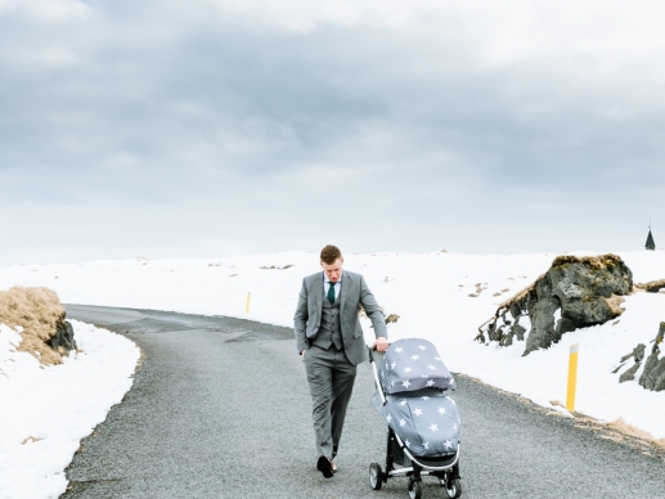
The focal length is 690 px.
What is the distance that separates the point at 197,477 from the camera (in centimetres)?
706

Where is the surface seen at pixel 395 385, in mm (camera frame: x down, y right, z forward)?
(1255, 579, 6461)

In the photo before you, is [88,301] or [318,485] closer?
[318,485]

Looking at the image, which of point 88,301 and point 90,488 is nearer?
point 90,488

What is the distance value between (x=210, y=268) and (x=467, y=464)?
180 feet

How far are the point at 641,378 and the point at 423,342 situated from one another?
23.1ft

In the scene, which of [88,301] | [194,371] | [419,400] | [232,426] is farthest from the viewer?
[88,301]

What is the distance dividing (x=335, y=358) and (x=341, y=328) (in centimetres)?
31

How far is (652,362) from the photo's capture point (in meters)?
12.1

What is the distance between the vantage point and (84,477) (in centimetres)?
703

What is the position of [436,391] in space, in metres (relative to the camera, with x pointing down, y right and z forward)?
(1.35, 0.98, 6.63)

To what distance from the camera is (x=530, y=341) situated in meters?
16.3

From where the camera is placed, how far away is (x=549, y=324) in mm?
16147

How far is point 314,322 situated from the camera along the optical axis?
23.2ft

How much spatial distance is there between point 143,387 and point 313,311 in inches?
265

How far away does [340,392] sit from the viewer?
723 cm

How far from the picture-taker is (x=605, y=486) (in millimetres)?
6915

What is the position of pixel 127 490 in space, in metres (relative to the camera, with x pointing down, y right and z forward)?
(2.30, -1.95, 6.60)

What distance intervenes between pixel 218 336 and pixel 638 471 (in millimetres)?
16009

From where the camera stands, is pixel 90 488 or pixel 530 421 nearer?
pixel 90 488

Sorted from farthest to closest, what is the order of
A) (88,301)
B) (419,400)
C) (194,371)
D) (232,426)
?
1. (88,301)
2. (194,371)
3. (232,426)
4. (419,400)

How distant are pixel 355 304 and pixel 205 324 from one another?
786 inches

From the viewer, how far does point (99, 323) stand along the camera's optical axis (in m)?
26.7
